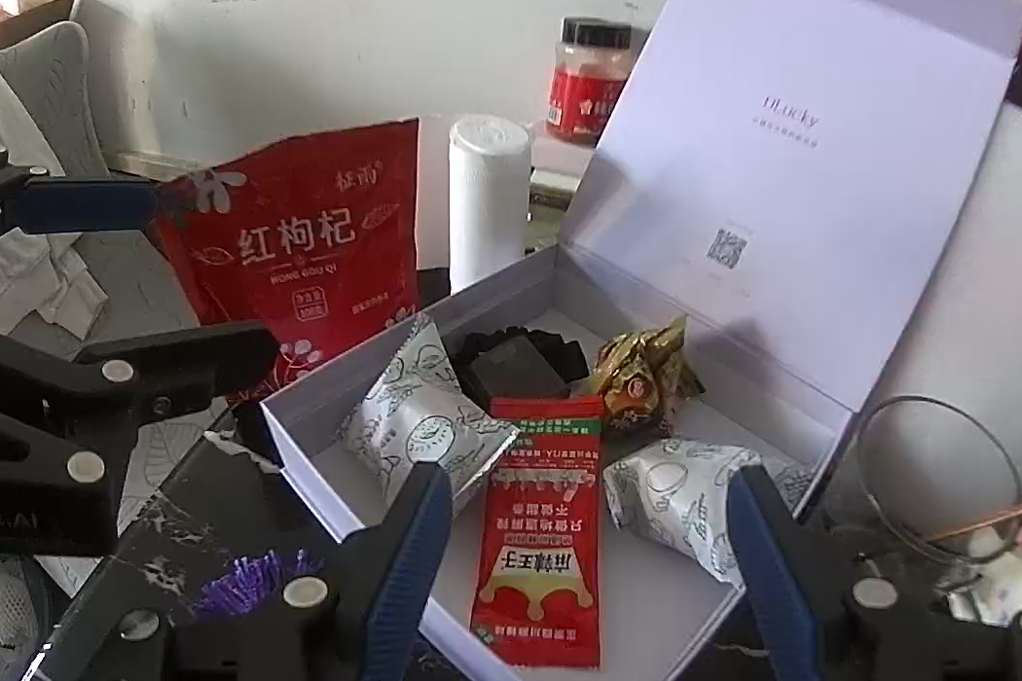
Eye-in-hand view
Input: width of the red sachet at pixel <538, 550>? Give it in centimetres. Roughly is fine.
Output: I'd estimate 6 centimetres.
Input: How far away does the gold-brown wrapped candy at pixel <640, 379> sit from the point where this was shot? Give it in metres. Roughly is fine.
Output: Somewhere near 0.30 metres.
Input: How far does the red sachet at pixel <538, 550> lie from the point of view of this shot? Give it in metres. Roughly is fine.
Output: It's 0.26 metres away.
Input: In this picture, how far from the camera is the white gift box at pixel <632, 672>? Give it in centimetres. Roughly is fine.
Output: 24 centimetres or so.
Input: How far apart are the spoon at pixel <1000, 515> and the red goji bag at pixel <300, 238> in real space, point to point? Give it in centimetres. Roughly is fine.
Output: ~36 centimetres
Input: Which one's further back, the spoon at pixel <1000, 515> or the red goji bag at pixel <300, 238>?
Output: The red goji bag.
